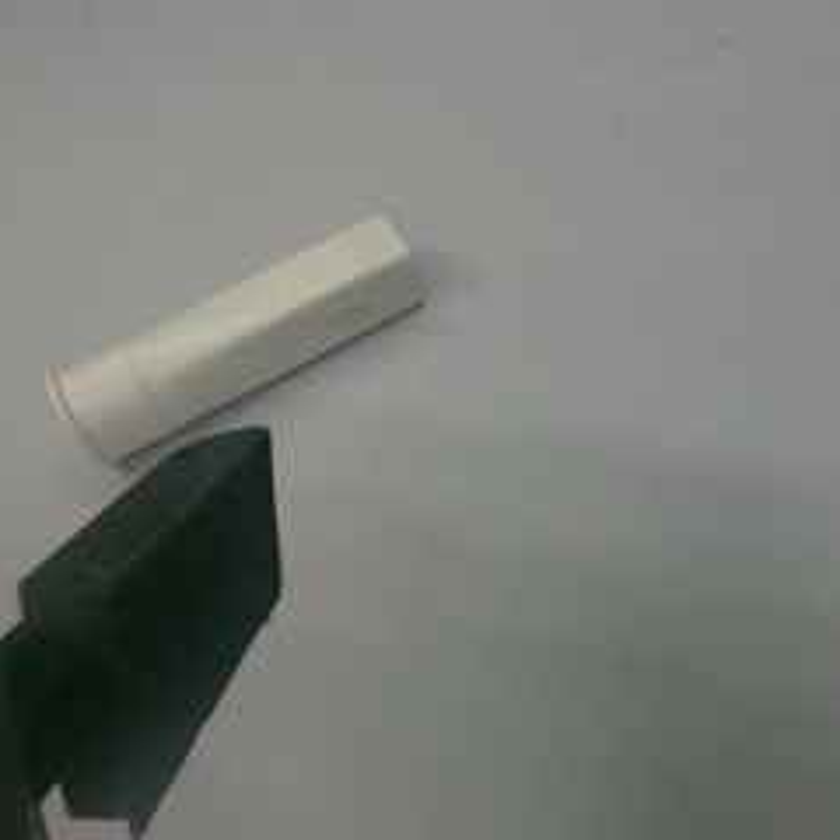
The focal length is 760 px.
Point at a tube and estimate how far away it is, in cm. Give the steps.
Pixel: (239, 341)
Opposite edges: (74, 424), (412, 255)
Span in the image = √((412 − 74)² + (424 − 255)²) = 378 px
Actual span ≈ 8.5 cm
Depth = focal length × actual span ÷ span in the image = 760 × 8.5 ÷ 378 = 17.1 cm
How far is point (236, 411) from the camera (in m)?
0.19
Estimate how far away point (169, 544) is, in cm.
7.2
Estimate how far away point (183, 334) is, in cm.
17.5
